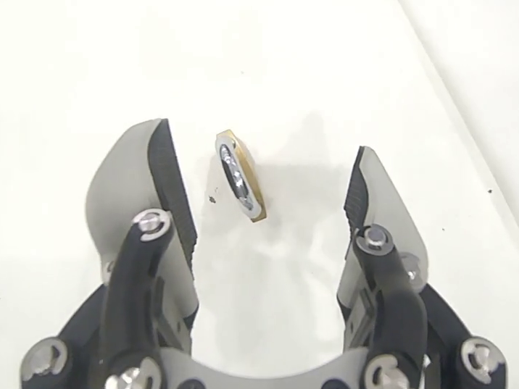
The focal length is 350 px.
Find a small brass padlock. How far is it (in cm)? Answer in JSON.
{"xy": [240, 187], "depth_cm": 16.8}
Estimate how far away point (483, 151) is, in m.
0.19
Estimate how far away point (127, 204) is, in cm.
9.3
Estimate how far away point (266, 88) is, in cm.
19.8
